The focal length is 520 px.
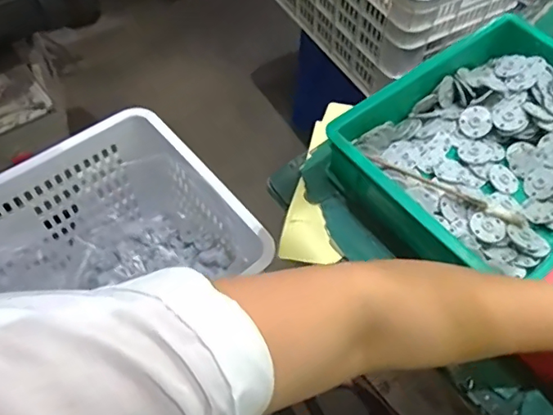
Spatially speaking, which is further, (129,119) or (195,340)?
(129,119)

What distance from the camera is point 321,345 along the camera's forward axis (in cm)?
31.6

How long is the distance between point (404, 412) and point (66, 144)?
658 mm

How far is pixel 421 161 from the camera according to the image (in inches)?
24.26

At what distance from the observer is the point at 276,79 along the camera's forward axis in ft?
6.194

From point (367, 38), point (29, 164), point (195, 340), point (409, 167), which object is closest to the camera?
point (195, 340)

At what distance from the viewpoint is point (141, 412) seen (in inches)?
8.98

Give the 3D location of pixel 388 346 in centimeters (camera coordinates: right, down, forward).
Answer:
(7.6, 9.3, 34.8)

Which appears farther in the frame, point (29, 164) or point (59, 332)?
point (29, 164)

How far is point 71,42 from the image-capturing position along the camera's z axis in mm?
1962

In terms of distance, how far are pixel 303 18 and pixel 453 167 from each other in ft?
2.696

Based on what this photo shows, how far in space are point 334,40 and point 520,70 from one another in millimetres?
649

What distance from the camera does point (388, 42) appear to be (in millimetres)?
1058

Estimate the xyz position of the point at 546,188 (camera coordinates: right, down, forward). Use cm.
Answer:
(32.0, -2.2, 59.0)

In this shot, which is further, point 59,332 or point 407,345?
point 407,345

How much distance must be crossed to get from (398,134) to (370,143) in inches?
2.22

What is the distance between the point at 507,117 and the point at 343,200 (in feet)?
0.783

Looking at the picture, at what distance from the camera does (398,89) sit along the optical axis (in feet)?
1.952

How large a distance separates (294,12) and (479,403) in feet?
3.570

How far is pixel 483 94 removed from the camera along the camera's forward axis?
641 millimetres

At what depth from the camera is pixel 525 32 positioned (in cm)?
65.8

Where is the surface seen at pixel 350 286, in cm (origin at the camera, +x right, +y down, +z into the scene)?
(4.8, 5.0, 33.3)

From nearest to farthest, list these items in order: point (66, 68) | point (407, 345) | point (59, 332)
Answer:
point (59, 332)
point (407, 345)
point (66, 68)
